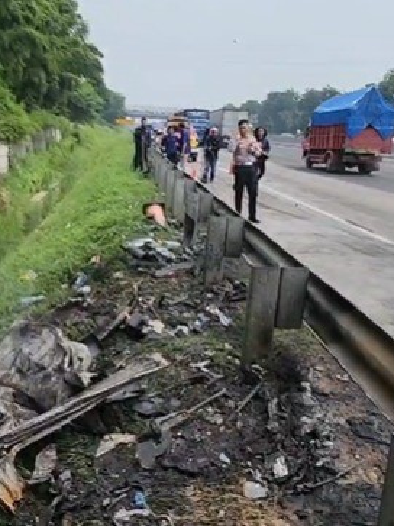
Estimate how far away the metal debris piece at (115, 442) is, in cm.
352.3
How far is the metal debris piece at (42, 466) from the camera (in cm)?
337.3
